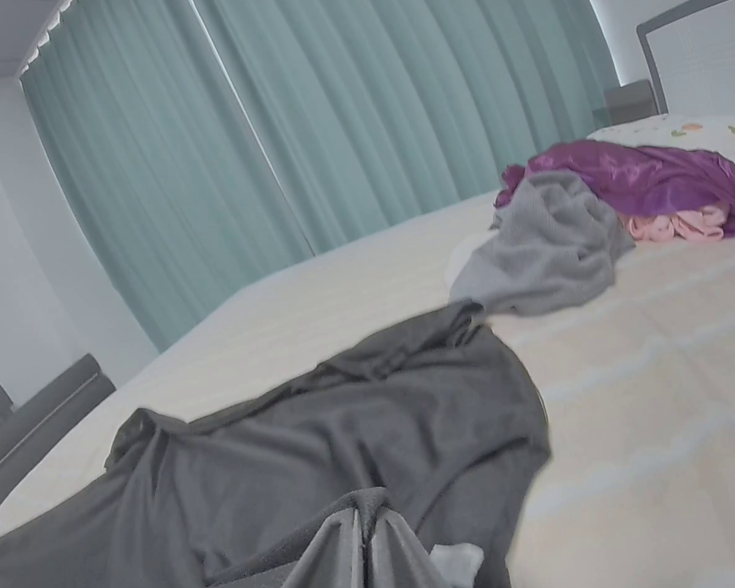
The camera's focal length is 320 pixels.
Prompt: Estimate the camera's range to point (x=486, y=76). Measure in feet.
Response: 4.2ft

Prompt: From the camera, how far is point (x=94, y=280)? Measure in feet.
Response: 6.4ft

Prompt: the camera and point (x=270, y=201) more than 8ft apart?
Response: no

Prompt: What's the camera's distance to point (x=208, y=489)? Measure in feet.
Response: 0.8ft

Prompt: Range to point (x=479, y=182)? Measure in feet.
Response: 4.8ft

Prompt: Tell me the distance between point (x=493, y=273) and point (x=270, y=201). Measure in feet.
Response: 5.1ft

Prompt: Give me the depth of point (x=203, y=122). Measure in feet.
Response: 5.1ft

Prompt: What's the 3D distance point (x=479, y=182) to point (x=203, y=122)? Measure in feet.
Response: 4.7ft

